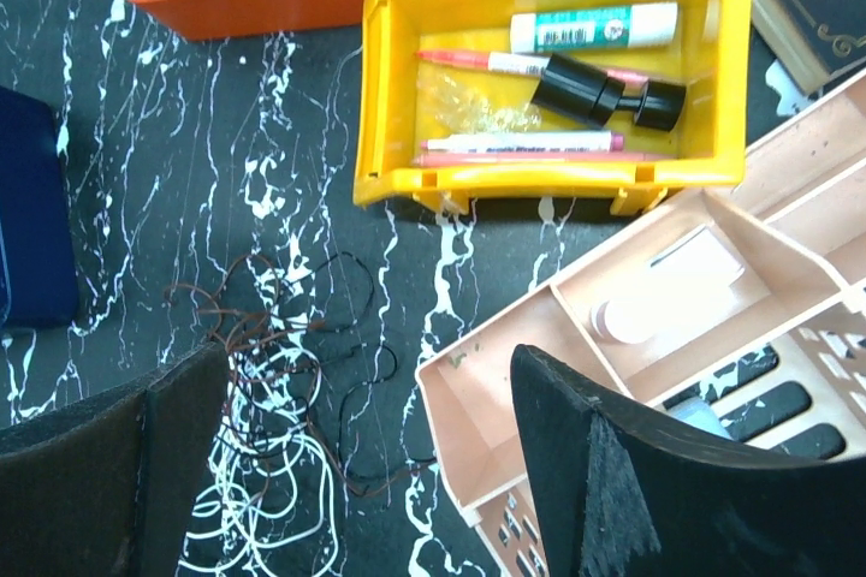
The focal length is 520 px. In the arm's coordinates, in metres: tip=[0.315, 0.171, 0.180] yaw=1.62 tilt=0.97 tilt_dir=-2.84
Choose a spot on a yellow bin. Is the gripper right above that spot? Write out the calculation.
Yellow bin: pixel (716, 168)
Going straight down, the gripper lands at: (456, 339)
Error right in the image ≈ 0.109 m
Error up in the image ≈ 0.067 m
Image right, in the arm's axes = (cos(yaw), sin(yaw)) = (cos(1.62), sin(1.62)) = (-0.049, 0.999)
Image up, in the arm's axes = (-sin(yaw), cos(yaw)) = (-0.999, -0.049)
Move = error right × image right + error up × image up = 0.109 × (-0.049, 0.999) + 0.067 × (-0.999, -0.049) = (-0.072, 0.106) m
New position = tip + move = (0.315, 0.171) + (-0.072, 0.106) = (0.243, 0.277) m
Length of the move = √((-0.072)² + 0.106²) = 0.128 m
Lined up (within 0.02 m)? 0.128 ≥ 0.02, so no
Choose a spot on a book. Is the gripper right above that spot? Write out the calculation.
Book: pixel (825, 35)
Going straight down, the gripper lands at: (456, 339)
Error right in the image ≈ 0.170 m
Error up in the image ≈ 0.139 m
Image right, in the arm's axes = (cos(yaw), sin(yaw)) = (cos(1.62), sin(1.62)) = (-0.049, 0.999)
Image up, in the arm's axes = (-sin(yaw), cos(yaw)) = (-0.999, -0.049)
Move = error right × image right + error up × image up = 0.170 × (-0.049, 0.999) + 0.139 × (-0.999, -0.049) = (-0.147, 0.163) m
New position = tip + move = (0.315, 0.171) + (-0.147, 0.163) = (0.168, 0.334) m
Length of the move = √((-0.147)² + 0.163²) = 0.219 m
Lined up (within 0.02 m)? 0.219 ≥ 0.02, so no
